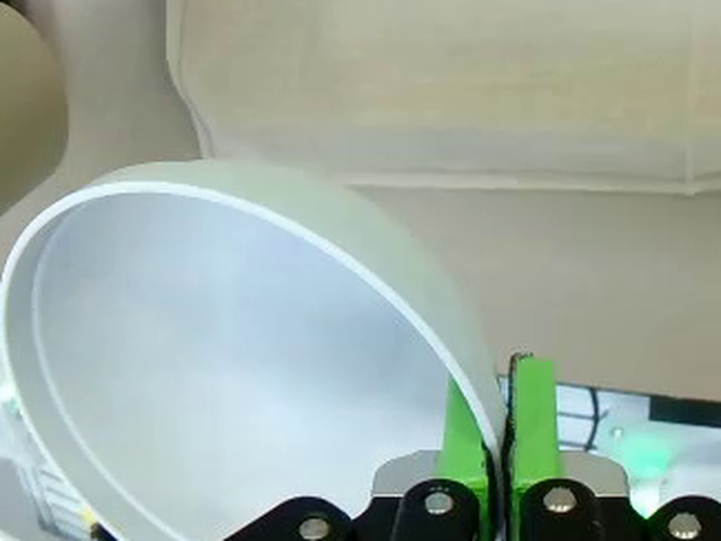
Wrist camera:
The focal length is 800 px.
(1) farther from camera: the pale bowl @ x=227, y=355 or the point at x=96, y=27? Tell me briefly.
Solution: the point at x=96, y=27
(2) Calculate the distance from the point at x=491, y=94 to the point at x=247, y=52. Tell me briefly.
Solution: Roughly 14.7 centimeters in a straight line.
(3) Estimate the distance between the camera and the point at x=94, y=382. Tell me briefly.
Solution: Roughly 18.4 centimeters from the viewpoint.
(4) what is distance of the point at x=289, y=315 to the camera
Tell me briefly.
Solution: Approximately 17.1 centimeters.
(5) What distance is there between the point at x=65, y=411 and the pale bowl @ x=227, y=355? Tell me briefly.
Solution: I get 4.3 centimeters.
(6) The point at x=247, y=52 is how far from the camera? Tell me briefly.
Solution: I'd say 44.9 centimeters.
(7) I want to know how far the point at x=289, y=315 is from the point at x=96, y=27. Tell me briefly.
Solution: Roughly 41.9 centimeters in a straight line.
